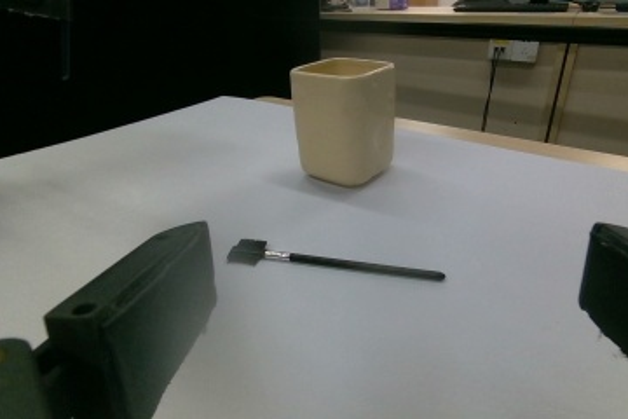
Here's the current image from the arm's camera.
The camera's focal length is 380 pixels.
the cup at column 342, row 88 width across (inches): 3.8
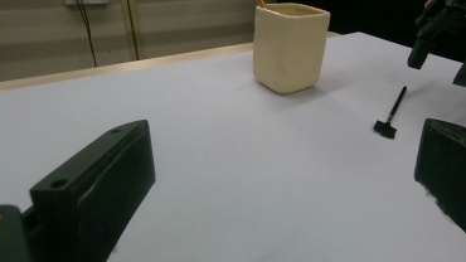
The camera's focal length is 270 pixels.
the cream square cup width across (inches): 3.9
